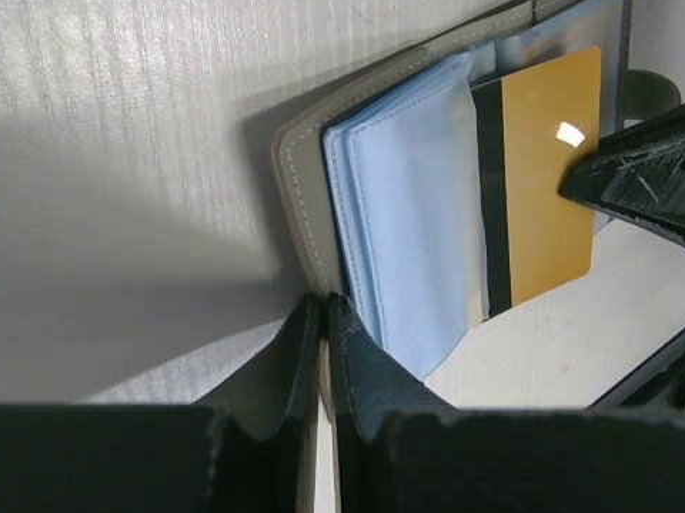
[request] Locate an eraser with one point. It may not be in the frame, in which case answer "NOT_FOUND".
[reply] NOT_FOUND
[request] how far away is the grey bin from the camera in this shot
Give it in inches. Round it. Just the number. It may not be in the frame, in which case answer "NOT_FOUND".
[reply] NOT_FOUND
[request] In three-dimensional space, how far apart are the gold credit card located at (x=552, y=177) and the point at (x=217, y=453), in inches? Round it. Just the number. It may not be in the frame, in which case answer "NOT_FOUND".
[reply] 7
